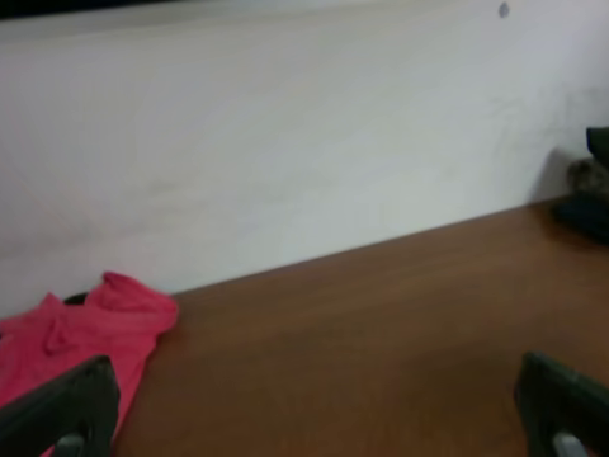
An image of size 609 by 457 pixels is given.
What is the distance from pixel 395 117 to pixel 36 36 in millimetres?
457

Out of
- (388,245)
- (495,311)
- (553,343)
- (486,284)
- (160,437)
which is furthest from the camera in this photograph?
(388,245)

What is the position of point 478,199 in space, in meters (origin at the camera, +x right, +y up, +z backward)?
(0.307, 0.050, -0.712)

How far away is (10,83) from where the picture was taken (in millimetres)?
475

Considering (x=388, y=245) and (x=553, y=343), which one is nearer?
(x=553, y=343)

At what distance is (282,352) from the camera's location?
499 mm

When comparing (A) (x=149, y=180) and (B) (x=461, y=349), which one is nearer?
(B) (x=461, y=349)

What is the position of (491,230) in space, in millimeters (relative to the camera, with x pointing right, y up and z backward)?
(317, -3, -682)

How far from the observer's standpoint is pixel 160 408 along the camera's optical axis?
0.448 meters

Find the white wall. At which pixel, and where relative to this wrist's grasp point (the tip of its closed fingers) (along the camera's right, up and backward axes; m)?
[292, 151], offset (-0.019, 0.143, -0.495)

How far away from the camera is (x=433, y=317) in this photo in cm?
51.5

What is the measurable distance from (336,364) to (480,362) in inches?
6.21

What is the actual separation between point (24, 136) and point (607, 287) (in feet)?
2.472

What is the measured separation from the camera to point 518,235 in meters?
0.656

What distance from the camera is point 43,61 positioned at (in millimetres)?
474

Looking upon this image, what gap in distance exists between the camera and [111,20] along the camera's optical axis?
473mm

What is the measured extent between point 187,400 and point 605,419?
454 millimetres

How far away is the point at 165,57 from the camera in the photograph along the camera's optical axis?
19.73 inches
